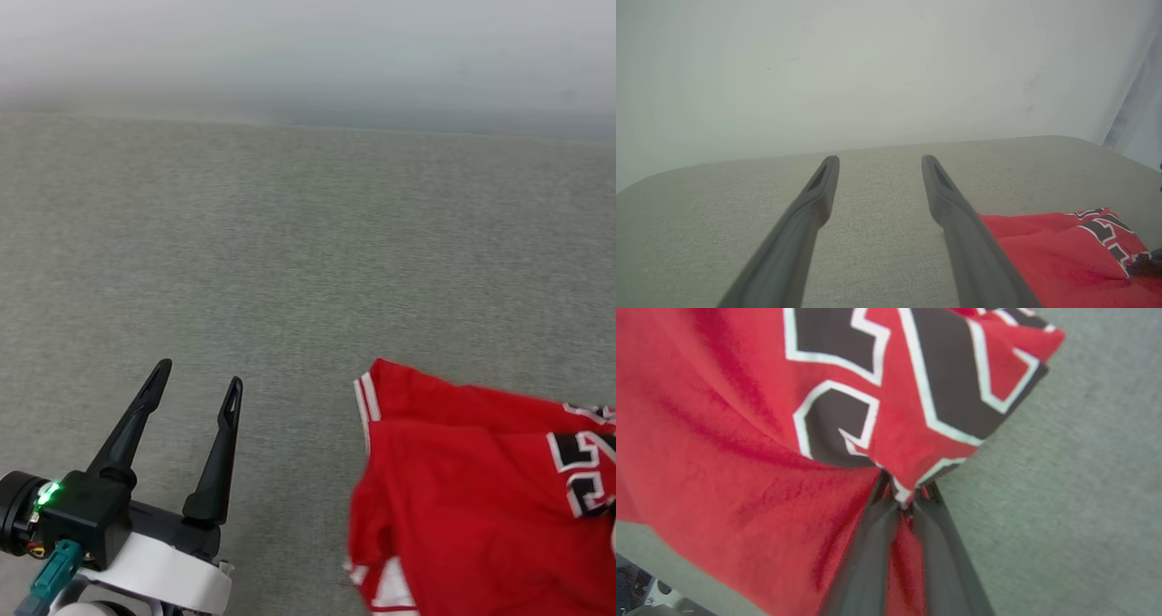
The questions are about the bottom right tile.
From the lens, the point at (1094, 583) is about 10.8 centimetres away.
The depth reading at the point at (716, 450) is 11.2 centimetres.
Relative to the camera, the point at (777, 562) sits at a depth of 11.3 centimetres.
